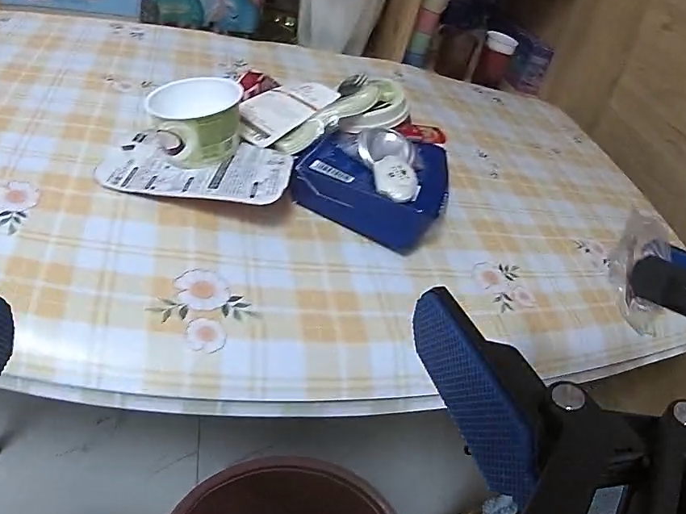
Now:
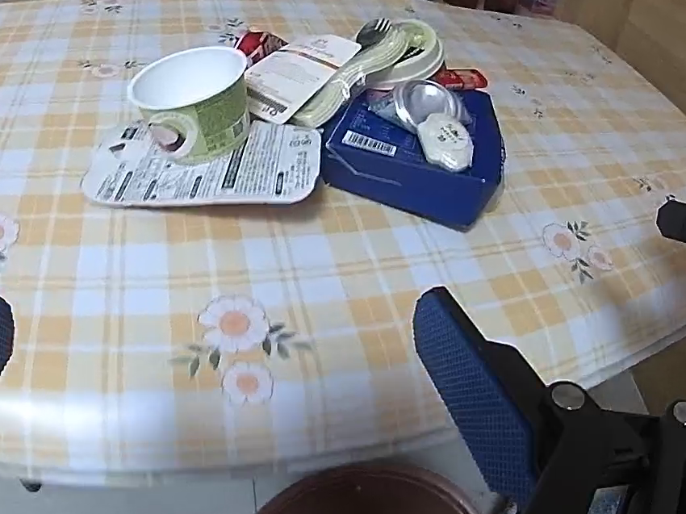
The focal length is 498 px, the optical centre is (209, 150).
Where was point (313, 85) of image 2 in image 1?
[295, 120]
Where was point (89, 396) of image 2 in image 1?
[80, 325]
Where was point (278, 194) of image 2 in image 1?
[252, 197]
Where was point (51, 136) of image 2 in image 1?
[73, 131]
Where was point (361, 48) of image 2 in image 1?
[339, 97]
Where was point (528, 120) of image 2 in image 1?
[482, 179]
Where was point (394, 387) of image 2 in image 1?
[323, 359]
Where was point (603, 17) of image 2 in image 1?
[582, 101]
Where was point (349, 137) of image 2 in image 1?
[316, 165]
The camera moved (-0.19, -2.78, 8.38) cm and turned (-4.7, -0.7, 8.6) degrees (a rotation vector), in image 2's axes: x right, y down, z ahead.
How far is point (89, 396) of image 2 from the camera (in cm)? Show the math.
In image 1: (80, 325)
Lens distortion: too large to triangulate
Depth by eye ~ 23.2 cm
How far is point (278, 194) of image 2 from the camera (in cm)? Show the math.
In image 1: (252, 197)
Lens distortion: small
Corrected for the turn = (252, 197) rotated by (4.7, 0.7, -8.6) degrees = (261, 149)
Disparity in y = 149 - 194 = -45 px
Pixels from centre = 149 - 150 = -1 px
Depth = (focal length * move down - pixels from centre * move ahead) / disparity = (498 * (-2.78) - (-1) * 8.38) / (-45) = (-1384.44 - (-8.38)) / (-45) = -1376.06 / (-45) = 30.6 cm
